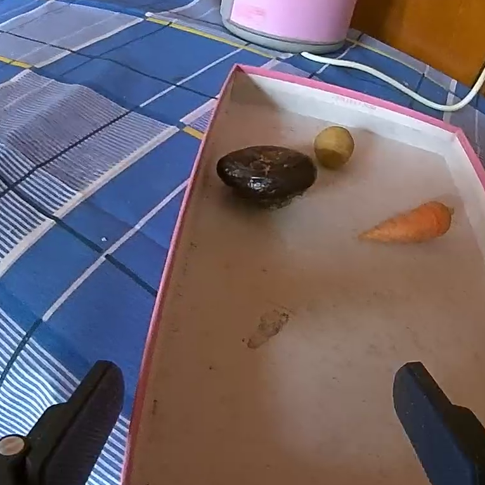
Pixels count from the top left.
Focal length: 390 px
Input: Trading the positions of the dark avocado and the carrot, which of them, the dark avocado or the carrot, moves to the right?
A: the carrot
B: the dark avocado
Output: B: the dark avocado
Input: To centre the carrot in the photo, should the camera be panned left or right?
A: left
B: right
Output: B: right
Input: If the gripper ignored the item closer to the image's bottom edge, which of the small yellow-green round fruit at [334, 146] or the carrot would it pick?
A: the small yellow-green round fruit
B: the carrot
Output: A: the small yellow-green round fruit
